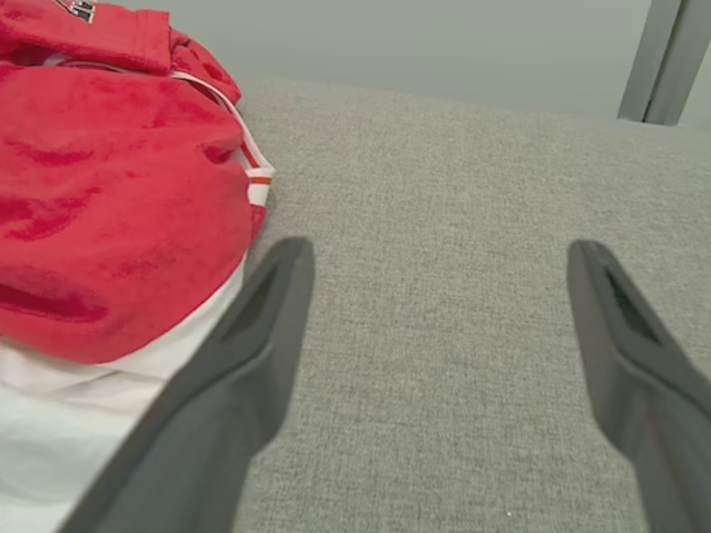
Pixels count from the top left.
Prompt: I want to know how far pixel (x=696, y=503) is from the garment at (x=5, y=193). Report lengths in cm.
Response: 22.5 centimetres

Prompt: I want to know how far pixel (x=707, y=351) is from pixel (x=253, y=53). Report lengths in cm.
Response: 64.4 centimetres

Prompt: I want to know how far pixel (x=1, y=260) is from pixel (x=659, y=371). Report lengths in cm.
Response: 19.8 centimetres

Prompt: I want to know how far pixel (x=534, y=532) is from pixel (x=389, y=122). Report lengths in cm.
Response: 27.3 centimetres

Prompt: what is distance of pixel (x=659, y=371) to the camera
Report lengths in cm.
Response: 7.6 centimetres

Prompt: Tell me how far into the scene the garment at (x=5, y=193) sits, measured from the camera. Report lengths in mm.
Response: 222 millimetres

